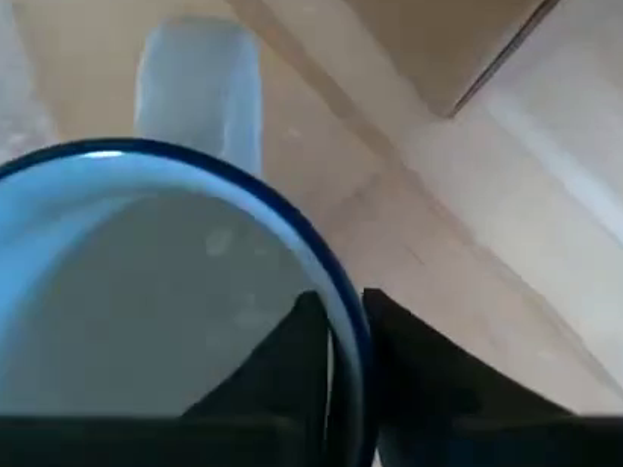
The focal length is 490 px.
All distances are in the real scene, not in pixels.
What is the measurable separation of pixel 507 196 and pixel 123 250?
0.120 metres

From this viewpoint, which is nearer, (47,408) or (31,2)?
(47,408)

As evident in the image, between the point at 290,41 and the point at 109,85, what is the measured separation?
6.5 centimetres

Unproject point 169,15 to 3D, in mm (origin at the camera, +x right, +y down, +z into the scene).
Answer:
(-51, -77, 172)

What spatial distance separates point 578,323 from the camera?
0.524 ft

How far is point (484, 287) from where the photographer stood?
16.2 cm

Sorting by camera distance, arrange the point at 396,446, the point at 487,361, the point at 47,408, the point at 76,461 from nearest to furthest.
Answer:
the point at 76,461 → the point at 396,446 → the point at 47,408 → the point at 487,361

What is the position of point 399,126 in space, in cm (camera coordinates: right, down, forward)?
(2.9, -3.6, 16.6)

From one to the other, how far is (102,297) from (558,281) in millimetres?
138

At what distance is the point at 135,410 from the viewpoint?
114 mm

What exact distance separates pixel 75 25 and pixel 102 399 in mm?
133

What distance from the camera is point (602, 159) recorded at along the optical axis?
6.42 inches

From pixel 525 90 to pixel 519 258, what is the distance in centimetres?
5.7

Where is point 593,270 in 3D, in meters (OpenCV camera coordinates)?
(0.092, 0.012, 0.161)

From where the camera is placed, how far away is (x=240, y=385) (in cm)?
6.3

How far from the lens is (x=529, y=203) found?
163 millimetres

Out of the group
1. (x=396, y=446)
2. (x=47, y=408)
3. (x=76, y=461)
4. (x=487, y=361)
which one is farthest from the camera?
(x=487, y=361)

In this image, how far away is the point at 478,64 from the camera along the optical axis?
0.544 ft

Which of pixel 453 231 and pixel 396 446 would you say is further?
pixel 453 231

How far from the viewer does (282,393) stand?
0.061 meters

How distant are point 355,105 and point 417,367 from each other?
0.379 feet

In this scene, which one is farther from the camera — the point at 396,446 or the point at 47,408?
the point at 47,408

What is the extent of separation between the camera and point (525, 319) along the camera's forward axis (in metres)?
0.160
